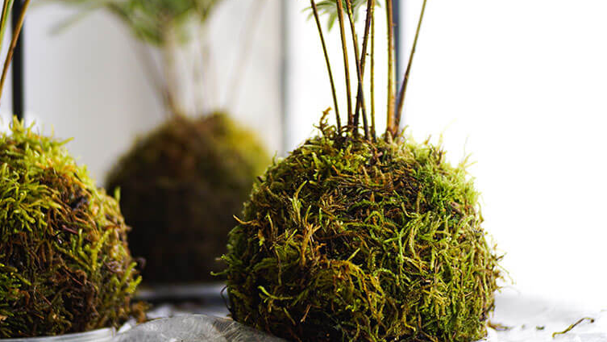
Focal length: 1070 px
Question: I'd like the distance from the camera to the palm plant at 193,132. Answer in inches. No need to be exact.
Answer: 34

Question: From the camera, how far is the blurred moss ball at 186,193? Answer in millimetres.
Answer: 820

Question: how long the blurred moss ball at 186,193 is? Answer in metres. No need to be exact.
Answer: 0.14

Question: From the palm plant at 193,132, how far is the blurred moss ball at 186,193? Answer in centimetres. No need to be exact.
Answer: 6

